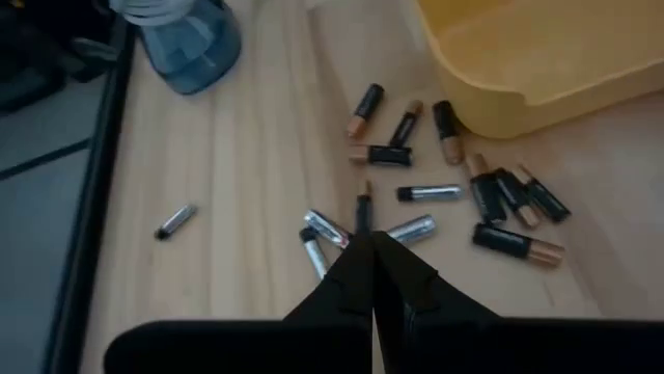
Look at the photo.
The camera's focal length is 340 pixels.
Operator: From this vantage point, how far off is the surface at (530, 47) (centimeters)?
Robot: 25.4cm
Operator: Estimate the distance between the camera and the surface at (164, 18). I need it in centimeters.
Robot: 32.7cm
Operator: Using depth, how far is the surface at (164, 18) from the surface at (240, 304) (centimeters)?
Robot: 28.3cm
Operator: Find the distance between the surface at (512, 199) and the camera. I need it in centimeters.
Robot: 21.2cm
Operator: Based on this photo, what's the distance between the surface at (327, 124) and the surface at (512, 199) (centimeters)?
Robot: 15.8cm
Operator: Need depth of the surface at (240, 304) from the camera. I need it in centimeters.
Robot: 25.7cm
